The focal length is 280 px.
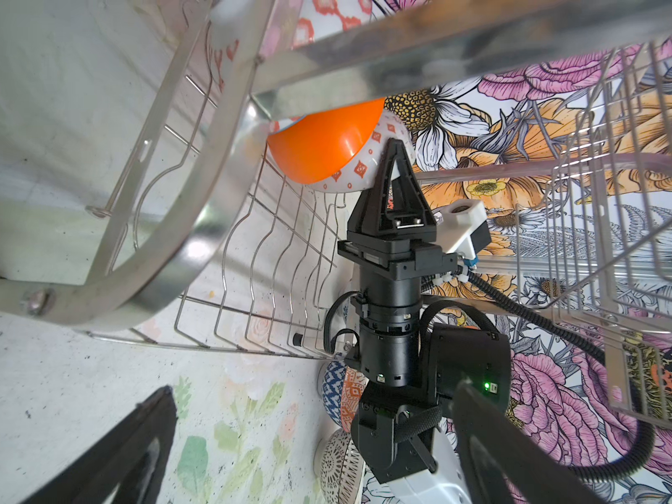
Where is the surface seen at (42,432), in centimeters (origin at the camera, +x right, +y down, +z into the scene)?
(-16.4, 9.4, 14.8)

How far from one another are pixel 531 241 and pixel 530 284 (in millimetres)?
142

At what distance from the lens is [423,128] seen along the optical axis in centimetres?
47.6

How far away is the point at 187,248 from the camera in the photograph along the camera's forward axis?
0.075 m

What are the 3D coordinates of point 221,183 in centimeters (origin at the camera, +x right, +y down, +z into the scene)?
(-3.2, -1.8, 7.5)

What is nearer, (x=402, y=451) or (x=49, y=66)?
(x=49, y=66)

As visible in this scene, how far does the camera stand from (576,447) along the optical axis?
68.2cm

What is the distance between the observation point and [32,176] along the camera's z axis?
13.8cm

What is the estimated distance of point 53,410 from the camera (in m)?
0.153

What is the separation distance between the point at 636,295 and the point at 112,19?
3.490 feet

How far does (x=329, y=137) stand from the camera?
20.5 cm

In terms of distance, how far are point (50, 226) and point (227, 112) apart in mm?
149

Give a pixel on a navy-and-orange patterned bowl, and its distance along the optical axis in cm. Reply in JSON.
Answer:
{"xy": [334, 383], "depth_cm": 42.7}

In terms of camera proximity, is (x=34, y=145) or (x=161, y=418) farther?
(x=34, y=145)

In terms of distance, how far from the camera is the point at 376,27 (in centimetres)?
6.4

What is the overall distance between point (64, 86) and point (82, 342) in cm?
14.1

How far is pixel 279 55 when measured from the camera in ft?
0.243

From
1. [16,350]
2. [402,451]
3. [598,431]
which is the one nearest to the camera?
[16,350]

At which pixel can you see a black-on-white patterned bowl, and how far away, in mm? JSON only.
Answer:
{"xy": [337, 466], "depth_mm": 419}
